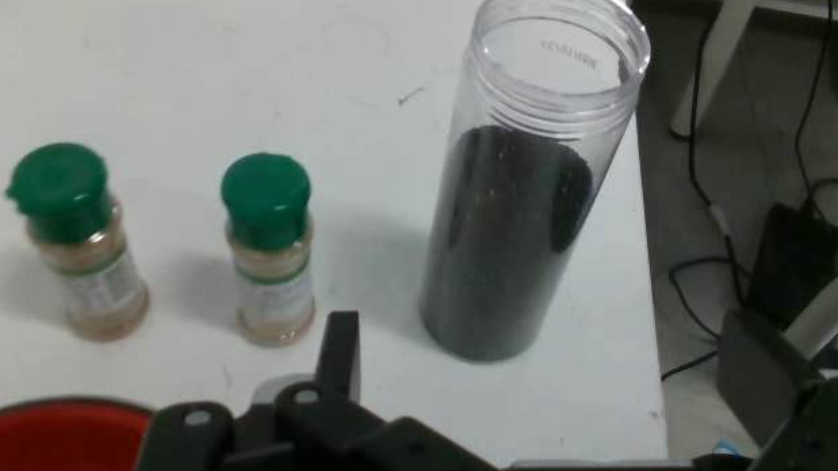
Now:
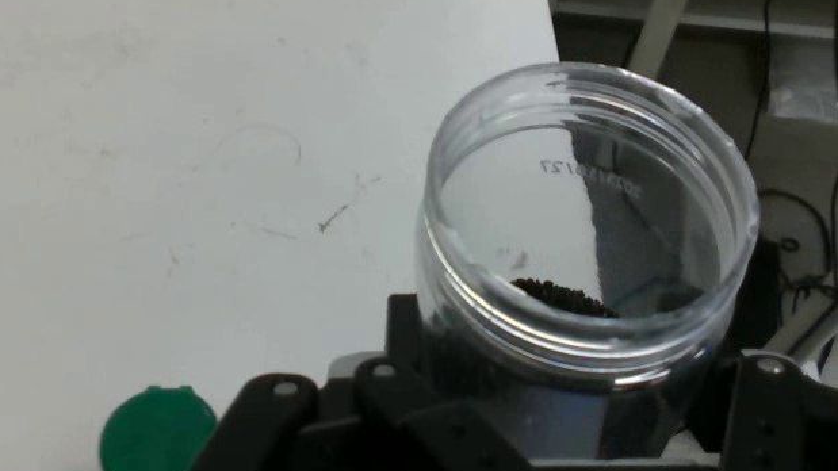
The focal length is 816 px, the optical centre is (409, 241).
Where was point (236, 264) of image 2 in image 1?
[325, 122]
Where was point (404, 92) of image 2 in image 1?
[482, 3]
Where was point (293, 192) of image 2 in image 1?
[378, 73]
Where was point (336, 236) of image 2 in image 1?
[411, 110]
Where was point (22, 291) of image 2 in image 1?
[153, 124]
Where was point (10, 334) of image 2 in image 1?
[142, 154]
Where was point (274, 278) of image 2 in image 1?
[356, 136]
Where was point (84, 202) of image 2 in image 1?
[207, 64]
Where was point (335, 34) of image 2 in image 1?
out of view
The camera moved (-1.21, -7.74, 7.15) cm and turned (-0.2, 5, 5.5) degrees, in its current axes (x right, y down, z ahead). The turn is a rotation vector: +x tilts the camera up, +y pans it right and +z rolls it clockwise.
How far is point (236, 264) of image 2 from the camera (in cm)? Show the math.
Match in image 1: (325, 122)
Lens distortion: small
Without the rotation = (325, 122) rotated by (0.2, -5, -5.5) degrees = (241, 130)
Disparity in y = 130 − 264 = -134 px
Pixels from centre = 130 − 241 = -111 px
Depth = (focal length × move down − pixels from centre × move ahead) / disparity = (816 × (-7.74) − (-111) × 7.15) / (-134) = (-6315.84 − (-793.65)) / (-134) = -5522.19 / (-134) = 41.2 cm
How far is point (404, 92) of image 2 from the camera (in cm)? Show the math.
Match in image 1: (482, 3)
Lens distortion: small
Without the rotation = (482, 3) rotated by (0.2, -5, -5.5) degrees = (388, -2)
Disparity in y = -2 − 92 = -94 px
Pixels from centre = -2 − 241 = -243 px
Depth = (focal length × move down − pixels from centre × move ahead) / disparity = (816 × (-7.74) − (-243) × 7.15) / (-94) = (-6315.84 − (-1737.45)) / (-94) = -4578.39 / (-94) = 48.7 cm
